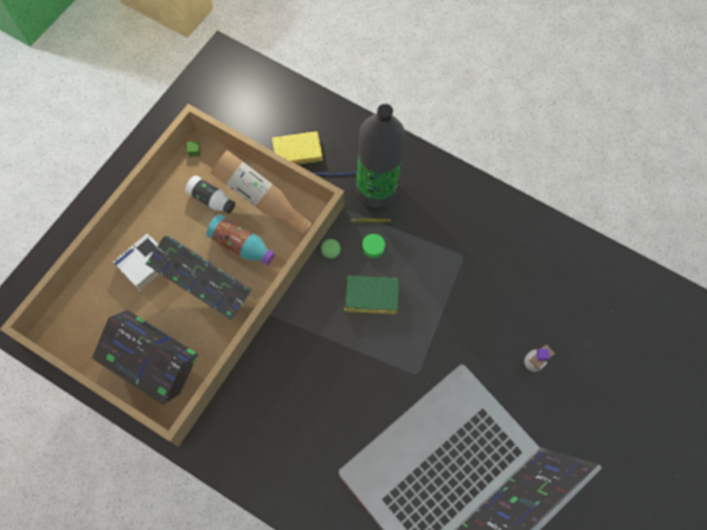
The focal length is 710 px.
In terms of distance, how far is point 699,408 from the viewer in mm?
1418

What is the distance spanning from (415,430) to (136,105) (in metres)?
1.643

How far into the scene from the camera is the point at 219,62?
169.3 centimetres

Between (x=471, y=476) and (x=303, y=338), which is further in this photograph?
(x=303, y=338)

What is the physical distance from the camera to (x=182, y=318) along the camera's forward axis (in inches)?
57.44

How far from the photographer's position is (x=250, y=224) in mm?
1539

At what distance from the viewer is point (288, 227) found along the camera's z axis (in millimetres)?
1538

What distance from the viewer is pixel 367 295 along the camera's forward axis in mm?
1458

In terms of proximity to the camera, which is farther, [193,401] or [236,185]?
[236,185]

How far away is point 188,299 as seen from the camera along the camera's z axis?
58.03 inches

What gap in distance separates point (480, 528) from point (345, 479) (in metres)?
0.261

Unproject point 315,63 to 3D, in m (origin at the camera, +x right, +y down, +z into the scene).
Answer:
(-0.136, -0.722, 2.553)

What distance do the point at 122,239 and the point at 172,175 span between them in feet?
0.587

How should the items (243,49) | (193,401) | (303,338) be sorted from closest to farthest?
(193,401)
(303,338)
(243,49)

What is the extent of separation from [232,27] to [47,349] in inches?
61.86

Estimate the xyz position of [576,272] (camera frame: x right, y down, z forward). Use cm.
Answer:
(47.4, 1.6, 151.8)

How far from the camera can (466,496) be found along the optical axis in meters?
1.336
